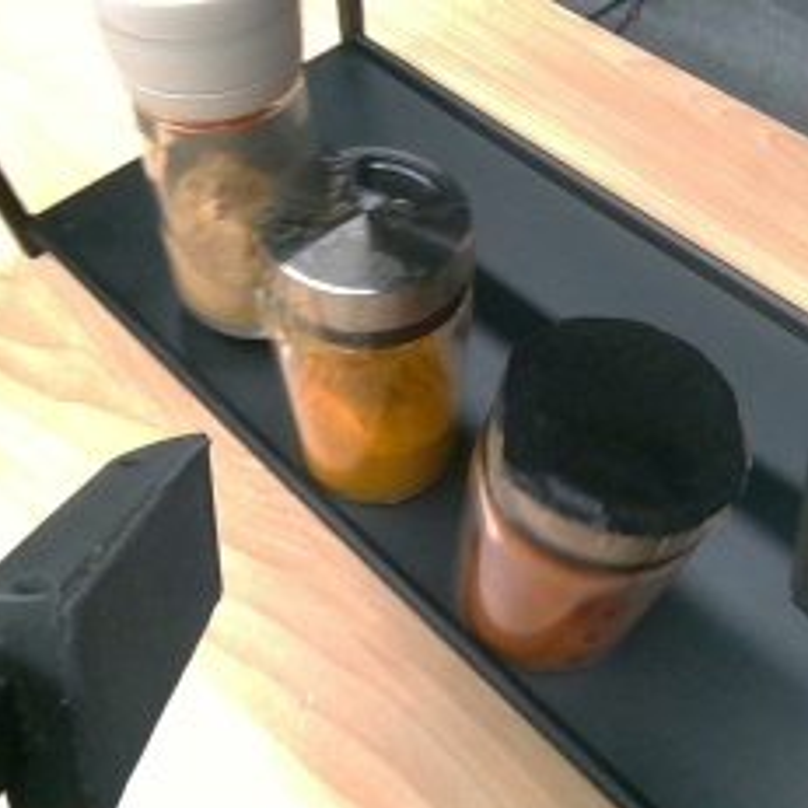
Input: Using screen coordinates where y increases downward, is the dy needed to move a cursor from the white lid at pixel <204, 54> to the silver lid at pixel <369, 243> negative or positive? Return JSON.
Output: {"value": "positive"}
Input: Consider two statements: the silver lid at pixel <369, 243> is to the right of the white lid at pixel <204, 54>, and the silver lid at pixel <369, 243> is to the left of the white lid at pixel <204, 54>. Which statement holds, the second claim or the first claim? Return JSON.
Output: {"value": "the first claim"}
Input: A person stands across from the camera looking straight at it. To that person, is the silver lid at pixel <369, 243> on the right or left side of the white lid at pixel <204, 54>? Return JSON.
Output: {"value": "left"}
